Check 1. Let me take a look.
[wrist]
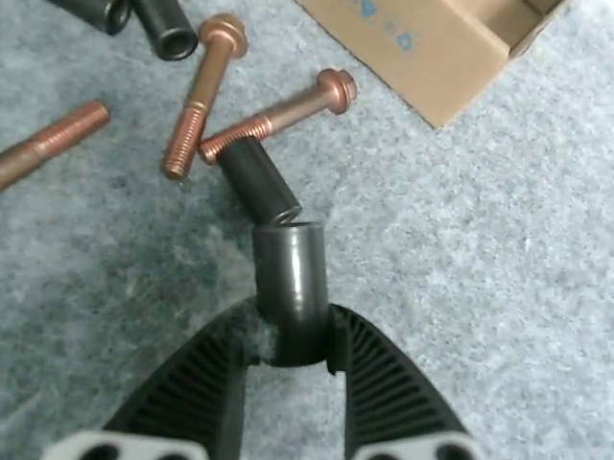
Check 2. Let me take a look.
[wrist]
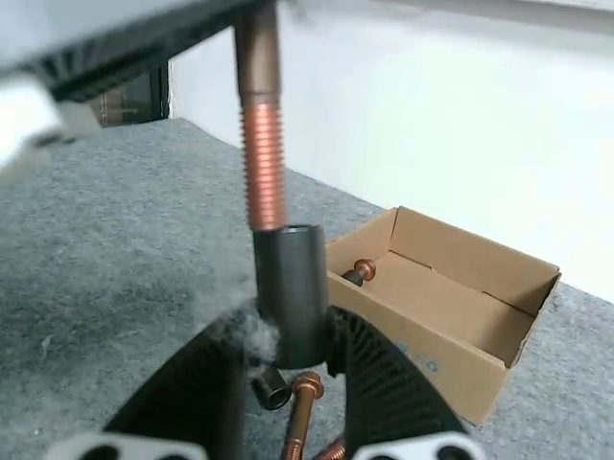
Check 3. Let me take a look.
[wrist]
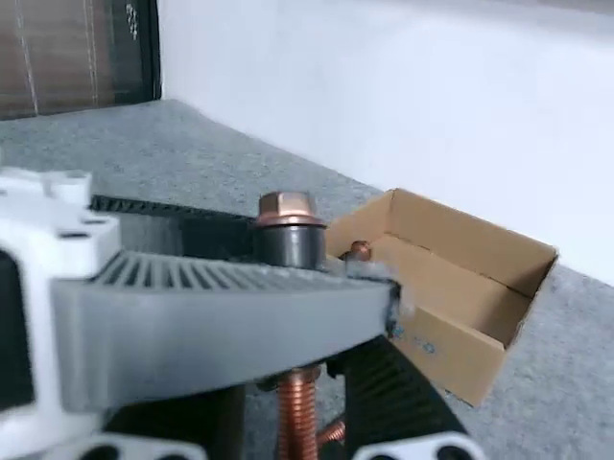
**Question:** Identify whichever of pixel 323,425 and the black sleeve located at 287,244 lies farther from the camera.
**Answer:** Pixel 323,425.

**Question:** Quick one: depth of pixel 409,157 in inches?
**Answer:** I'd say 19.5 in.

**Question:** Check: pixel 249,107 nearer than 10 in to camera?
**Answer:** Nope

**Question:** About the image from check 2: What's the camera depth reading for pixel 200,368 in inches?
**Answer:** Somewhere near 3.7 in.

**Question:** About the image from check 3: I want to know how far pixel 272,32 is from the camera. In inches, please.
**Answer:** Roughly 21.8 in from the viewpoint.

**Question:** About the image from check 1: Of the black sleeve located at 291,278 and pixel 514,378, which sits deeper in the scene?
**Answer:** Pixel 514,378 is further.

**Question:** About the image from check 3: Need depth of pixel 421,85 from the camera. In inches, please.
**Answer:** Depth: 18.1 in.

